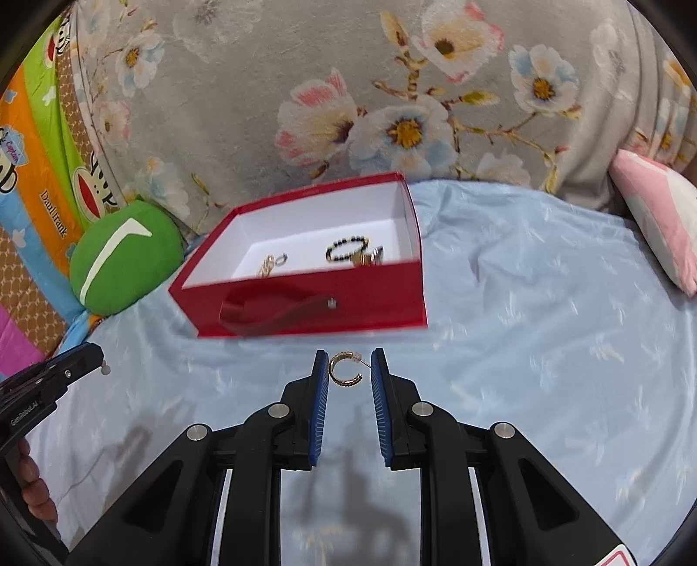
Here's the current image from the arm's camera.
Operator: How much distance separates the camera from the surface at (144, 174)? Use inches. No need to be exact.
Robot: 20in
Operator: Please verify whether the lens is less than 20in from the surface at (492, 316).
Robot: Yes
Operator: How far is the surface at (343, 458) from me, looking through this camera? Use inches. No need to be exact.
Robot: 8in
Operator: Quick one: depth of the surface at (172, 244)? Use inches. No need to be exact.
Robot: 23in
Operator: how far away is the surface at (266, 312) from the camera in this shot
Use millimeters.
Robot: 305mm
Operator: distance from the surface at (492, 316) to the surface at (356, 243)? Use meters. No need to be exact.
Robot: 0.25m
